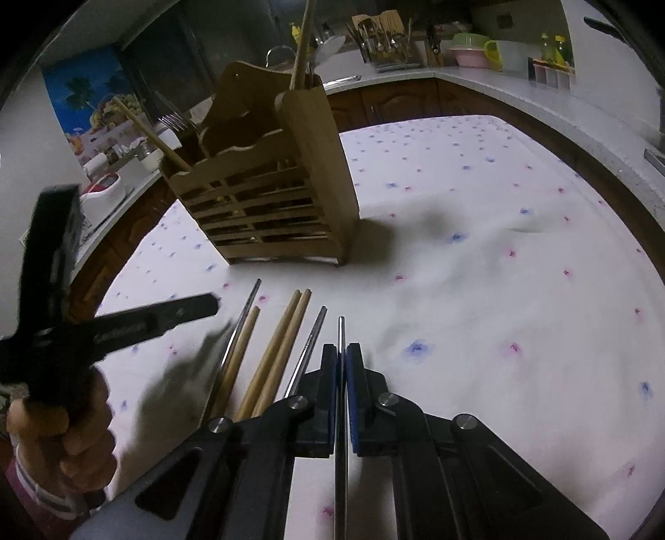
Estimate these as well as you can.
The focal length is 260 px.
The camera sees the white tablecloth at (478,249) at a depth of 174 millimetres.
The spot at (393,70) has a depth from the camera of 1061 millimetres.
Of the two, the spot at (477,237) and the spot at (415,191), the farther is the spot at (415,191).
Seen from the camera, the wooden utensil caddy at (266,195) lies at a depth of 174 millimetres.
